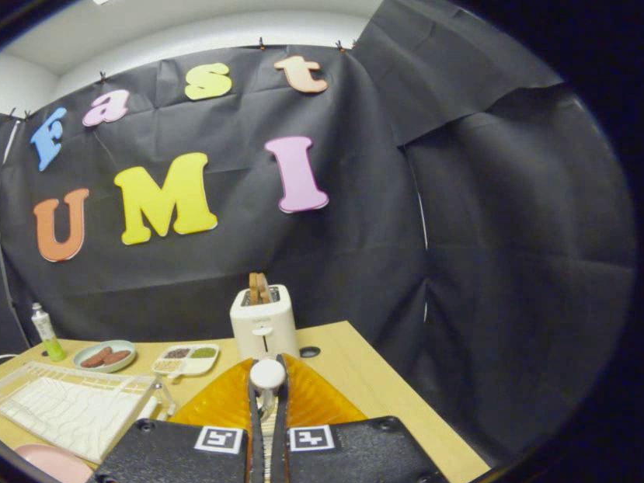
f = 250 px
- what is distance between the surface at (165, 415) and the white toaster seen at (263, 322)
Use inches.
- Approximately 10.6 inches.
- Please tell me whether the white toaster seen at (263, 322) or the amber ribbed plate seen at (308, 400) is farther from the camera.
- The white toaster.
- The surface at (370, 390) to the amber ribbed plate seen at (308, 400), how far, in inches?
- Approximately 13.2 inches.
